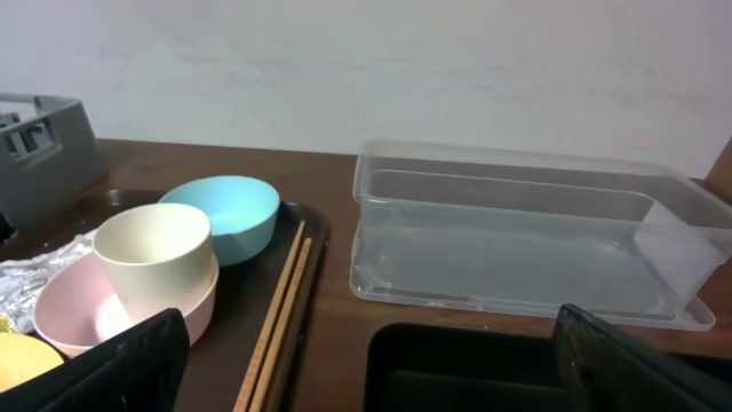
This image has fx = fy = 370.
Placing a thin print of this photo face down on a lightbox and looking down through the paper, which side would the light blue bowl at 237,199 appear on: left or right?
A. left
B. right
B
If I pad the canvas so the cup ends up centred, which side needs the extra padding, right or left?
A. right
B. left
B
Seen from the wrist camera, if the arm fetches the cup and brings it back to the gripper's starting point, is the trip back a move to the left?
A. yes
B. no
B
